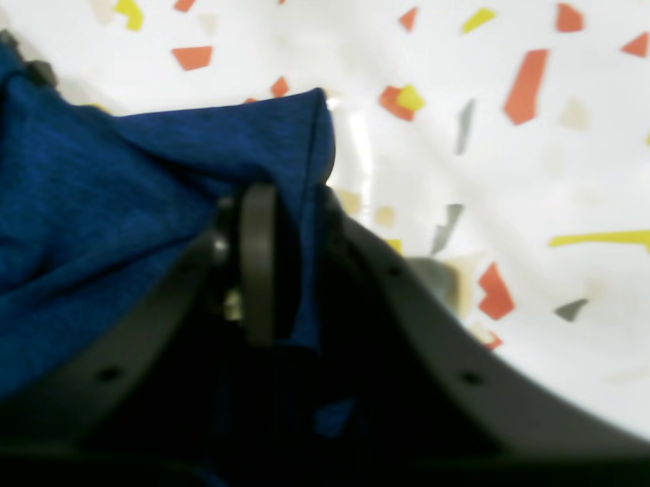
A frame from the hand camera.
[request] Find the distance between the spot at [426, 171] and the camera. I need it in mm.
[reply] 113mm
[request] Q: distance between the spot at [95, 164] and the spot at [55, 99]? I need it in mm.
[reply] 27mm
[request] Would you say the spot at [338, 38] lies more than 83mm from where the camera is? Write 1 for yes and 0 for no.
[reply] 1
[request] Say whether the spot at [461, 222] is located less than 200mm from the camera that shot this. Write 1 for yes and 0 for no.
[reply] 1
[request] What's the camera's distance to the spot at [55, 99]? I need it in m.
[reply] 0.108m
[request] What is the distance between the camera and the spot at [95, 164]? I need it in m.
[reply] 0.104m
